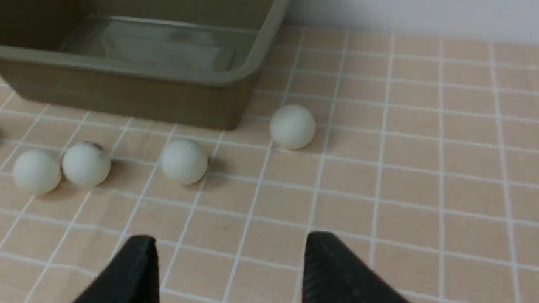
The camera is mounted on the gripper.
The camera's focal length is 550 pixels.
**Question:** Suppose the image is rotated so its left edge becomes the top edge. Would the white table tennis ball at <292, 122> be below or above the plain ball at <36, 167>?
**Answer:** below

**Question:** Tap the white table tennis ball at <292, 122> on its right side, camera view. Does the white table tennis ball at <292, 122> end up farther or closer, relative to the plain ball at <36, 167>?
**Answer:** closer

